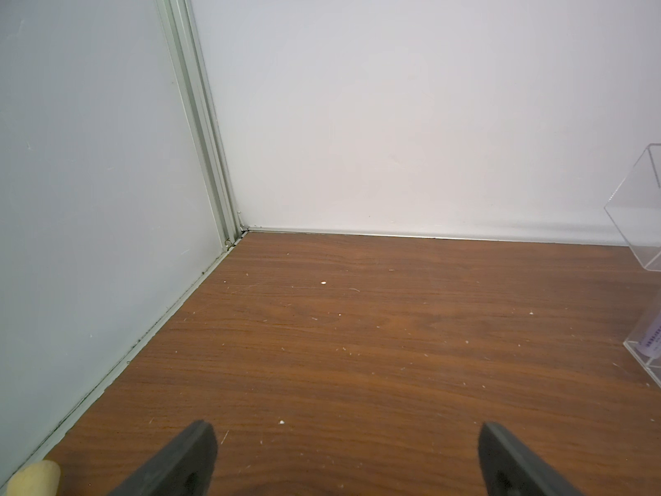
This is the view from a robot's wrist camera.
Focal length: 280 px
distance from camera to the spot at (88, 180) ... 29.2 centimeters
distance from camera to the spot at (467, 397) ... 22.0 centimeters
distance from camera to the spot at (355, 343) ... 27.7 centimeters
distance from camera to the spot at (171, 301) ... 38.5 centimeters
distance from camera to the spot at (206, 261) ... 46.0 centimeters
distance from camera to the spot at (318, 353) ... 26.9 centimeters
